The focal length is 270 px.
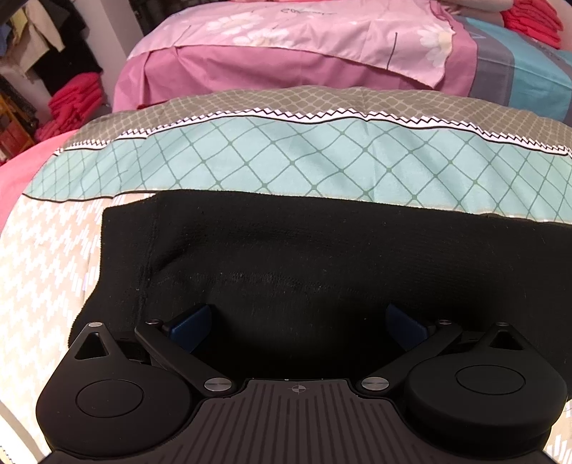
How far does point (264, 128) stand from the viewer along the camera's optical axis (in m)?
0.21

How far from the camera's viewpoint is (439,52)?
1.481ft

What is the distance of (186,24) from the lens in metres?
0.58

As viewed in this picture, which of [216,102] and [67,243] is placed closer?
[67,243]

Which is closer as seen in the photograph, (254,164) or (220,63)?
(254,164)

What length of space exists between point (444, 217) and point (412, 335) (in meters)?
0.09

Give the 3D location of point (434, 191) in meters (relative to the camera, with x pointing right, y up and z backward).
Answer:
(0.098, 0.035, -0.168)

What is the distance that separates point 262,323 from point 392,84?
0.65 m

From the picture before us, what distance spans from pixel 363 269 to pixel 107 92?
6.733 ft

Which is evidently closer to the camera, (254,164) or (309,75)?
(254,164)

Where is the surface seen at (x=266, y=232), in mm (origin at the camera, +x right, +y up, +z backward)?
(-17, 5, -159)

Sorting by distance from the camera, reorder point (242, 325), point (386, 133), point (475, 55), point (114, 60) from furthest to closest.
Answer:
point (114, 60) > point (475, 55) > point (386, 133) > point (242, 325)

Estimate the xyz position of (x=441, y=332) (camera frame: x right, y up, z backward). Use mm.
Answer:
(54, -34, -84)

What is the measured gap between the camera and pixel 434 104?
0.21 m

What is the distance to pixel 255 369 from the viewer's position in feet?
0.44

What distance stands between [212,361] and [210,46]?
2.396 feet

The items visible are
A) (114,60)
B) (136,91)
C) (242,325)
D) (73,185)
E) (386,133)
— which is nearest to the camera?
(242,325)

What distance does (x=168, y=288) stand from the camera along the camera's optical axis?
0.16 meters

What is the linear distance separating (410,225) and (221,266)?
4.61 inches

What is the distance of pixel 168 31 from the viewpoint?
578mm

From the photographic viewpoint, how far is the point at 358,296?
141 mm

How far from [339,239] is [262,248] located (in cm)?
4.6

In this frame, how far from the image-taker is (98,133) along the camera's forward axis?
10.87 inches
